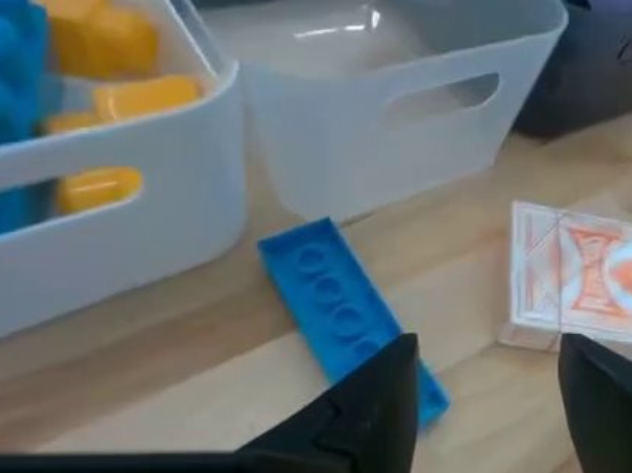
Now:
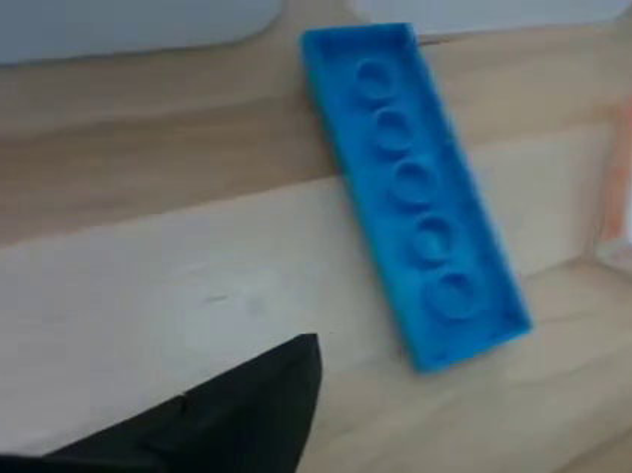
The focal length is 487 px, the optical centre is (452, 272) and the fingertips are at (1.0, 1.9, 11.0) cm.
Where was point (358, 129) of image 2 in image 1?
[304, 295]
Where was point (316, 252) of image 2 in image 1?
[288, 385]
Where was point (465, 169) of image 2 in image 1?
[383, 303]
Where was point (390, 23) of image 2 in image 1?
[317, 219]
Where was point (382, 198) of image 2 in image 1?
[327, 337]
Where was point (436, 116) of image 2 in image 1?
[358, 272]
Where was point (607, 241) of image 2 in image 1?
[503, 327]
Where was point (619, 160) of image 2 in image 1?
[503, 267]
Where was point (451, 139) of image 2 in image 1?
[371, 285]
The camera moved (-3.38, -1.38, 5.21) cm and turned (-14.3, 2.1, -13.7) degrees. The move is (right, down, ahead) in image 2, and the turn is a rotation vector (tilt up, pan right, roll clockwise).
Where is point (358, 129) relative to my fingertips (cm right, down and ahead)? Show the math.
Match in image 1: (304, 295)
Lens distortion: small
With the camera's turn undone = (304, 295) rotated by (14.3, -2.1, 13.7) degrees = (293, 133)
Disparity in x = 293 - 358 = -65 px
Pixels from centre = 293 - 452 = -159 px
Depth = (focal length * move right - pixels from centre * move ahead) / disparity = (487 * (-3.38) - (-159) * 5.21) / (-65) = (-1646.06 - (-828.39)) / (-65) = -817.67 / (-65) = 12.6 cm
Right of the camera = (x - centre x) * depth / focal length = (358 - 452) * 12.6 / 487 = -2.4 cm
Down from the camera = (y - centre y) * depth / focal length = (129 - 272) * 12.6 / 487 = -3.7 cm
From the fingertips = (right, down, depth) - fingertips = (-2.4, -3.7, 12.6) - (1.0, 1.9, 11.0) = (-3.4, -5.6, 1.6) cm
Would closing now pinch that exact spot? no
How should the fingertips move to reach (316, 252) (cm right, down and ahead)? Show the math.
Match in image 1: (288, 385)
Lens distortion: small
With the camera's turn undone = (288, 385) rotated by (14.3, -2.1, 13.7) degrees = (263, 220)
Disparity in x = 263 - 316 = -53 px
Pixels from centre = 263 - 452 = -189 px
Depth = (focal length * move right - pixels from centre * move ahead) / disparity = (487 * (-3.38) - (-189) * 5.21) / (-53) = (-1646.06 - (-984.69)) / (-53) = -661.37 / (-53) = 12.5 cm
Right of the camera = (x - centre x) * depth / focal length = (316 - 452) * 12.5 / 487 = -3.5 cm
Down from the camera = (y - centre y) * depth / focal length = (252 - 272) * 12.5 / 487 = -0.5 cm
From the fingertips = (right, down, depth) - fingertips = (-3.5, -0.5, 12.5) - (1.0, 1.9, 11.0) = (-4.5, -2.4, 1.5) cm
Would closing now pinch that exact spot? no
